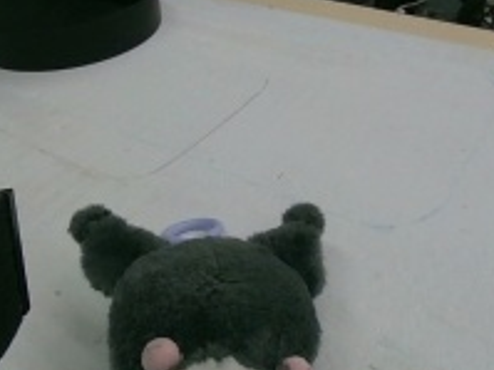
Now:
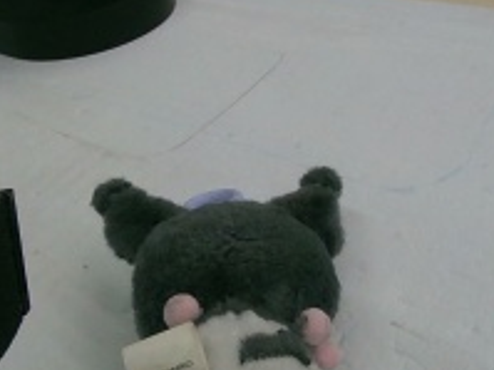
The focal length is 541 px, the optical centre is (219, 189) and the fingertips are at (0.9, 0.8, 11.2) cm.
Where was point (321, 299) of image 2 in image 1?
[302, 345]
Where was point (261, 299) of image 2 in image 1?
[243, 345]
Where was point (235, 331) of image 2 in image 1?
out of view
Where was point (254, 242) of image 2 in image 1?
[237, 284]
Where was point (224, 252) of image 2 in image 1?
[207, 294]
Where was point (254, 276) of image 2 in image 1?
[236, 321]
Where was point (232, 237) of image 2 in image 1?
[214, 278]
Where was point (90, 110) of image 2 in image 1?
[69, 126]
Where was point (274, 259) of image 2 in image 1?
[257, 303]
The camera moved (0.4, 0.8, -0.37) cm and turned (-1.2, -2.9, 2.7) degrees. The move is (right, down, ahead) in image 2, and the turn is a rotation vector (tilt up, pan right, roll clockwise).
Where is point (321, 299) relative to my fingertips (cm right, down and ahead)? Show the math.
In image 1: (302, 345)
Lens distortion: small
Without the rotation = (302, 345) rotated by (1.2, 2.9, -2.7) degrees = (337, 329)
Shift in y = 329 - 299 = 30 px
Pixels from centre = 329 - 189 = 140 px
Depth = (focal length * move down - pixels from centre * move ahead) / shift = (541 * 0.8 - 140 * (-0.37)) / 30 = (432.8 - (-51.8)) / 30 = 484.6 / 30 = 16.2 cm
Right of the camera = (x - centre x) * depth / focal length = (321 - 219) * 16.2 / 541 = 3.1 cm
Down from the camera = (y - centre y) * depth / focal length = (299 - 189) * 16.2 / 541 = 3.3 cm
Offset = (right, down, depth) - fingertips = (3.1, 3.3, 16.2) - (0.9, 0.8, 11.2) = (2.2, 2.5, 5.0) cm
If I closed now, would that point be between the fingertips? no
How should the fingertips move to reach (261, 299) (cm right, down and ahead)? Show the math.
In image 1: (243, 345)
Lens distortion: small
Without the rotation = (243, 345) rotated by (1.2, 2.9, -2.7) degrees = (277, 331)
Shift in y = 331 - 299 = 32 px
Pixels from centre = 331 - 189 = 142 px
Depth = (focal length * move down - pixels from centre * move ahead) / shift = (541 * 0.8 - 142 * (-0.37)) / 32 = (432.8 - (-52.54)) / 32 = 485.34 / 32 = 15.2 cm
Right of the camera = (x - centre x) * depth / focal length = (261 - 219) * 15.2 / 541 = 1.2 cm
Down from the camera = (y - centre y) * depth / focal length = (299 - 189) * 15.2 / 541 = 3.1 cm
Offset = (right, down, depth) - fingertips = (1.2, 3.1, 15.2) - (0.9, 0.8, 11.2) = (0.3, 2.3, 4.0) cm
If I closed now, would that point be between the fingertips? no
